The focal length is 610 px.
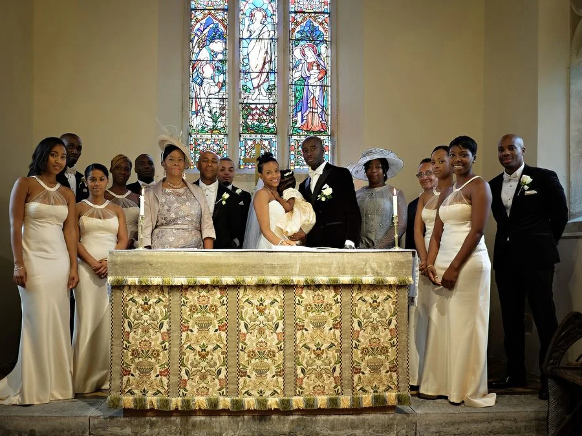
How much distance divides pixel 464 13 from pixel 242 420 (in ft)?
20.1

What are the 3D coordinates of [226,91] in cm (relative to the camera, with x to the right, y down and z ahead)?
(-88, -171, 825)

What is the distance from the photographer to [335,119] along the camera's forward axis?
26.9 feet

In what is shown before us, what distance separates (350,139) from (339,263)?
4.25 m

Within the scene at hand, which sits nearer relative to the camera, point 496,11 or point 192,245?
point 192,245

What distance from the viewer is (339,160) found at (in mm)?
7888

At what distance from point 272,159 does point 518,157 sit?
6.67 ft

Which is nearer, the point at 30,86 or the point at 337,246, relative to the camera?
the point at 337,246

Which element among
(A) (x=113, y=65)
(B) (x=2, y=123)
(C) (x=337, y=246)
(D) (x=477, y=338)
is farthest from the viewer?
(A) (x=113, y=65)

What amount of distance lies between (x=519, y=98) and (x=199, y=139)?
4002 mm

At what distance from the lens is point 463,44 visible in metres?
7.82

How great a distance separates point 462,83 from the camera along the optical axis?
7.78m

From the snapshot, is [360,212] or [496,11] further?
[496,11]

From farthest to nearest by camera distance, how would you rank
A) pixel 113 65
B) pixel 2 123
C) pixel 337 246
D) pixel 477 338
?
pixel 113 65 → pixel 2 123 → pixel 337 246 → pixel 477 338

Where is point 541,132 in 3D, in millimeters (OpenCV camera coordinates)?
(2472, -849, 6060)

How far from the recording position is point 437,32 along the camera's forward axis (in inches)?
309

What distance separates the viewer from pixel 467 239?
440 cm

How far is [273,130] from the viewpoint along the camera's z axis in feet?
27.1

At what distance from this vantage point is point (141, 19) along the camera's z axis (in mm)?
7730

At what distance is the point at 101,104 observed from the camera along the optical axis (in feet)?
24.8

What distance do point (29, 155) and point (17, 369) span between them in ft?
10.9

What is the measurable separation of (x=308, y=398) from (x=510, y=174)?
2621 millimetres

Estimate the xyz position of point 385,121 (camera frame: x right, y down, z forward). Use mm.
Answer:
(1193, -1230, 7772)
